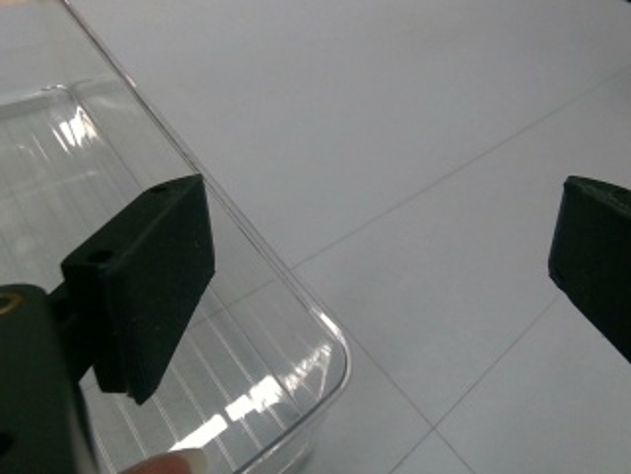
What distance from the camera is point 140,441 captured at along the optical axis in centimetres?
15.2

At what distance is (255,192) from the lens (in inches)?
9.02

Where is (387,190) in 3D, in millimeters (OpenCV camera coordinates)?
(41, -26, 241)

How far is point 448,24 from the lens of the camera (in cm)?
38.3

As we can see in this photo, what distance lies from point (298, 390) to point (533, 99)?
0.288m

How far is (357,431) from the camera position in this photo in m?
0.160

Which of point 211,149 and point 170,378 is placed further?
point 211,149

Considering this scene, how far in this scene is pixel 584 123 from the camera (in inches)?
12.14

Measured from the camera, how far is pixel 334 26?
354 millimetres

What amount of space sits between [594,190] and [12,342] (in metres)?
0.105

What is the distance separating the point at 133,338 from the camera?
0.073m

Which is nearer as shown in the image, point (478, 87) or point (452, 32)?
point (478, 87)

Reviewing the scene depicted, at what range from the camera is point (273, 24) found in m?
0.346

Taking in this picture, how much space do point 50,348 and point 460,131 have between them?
0.274m

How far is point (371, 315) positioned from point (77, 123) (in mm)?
195

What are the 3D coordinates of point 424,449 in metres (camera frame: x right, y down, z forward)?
(0.041, 0.080, 0.157)

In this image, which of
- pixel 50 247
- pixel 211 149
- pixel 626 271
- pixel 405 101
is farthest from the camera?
pixel 405 101

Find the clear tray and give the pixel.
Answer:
(56, 157)
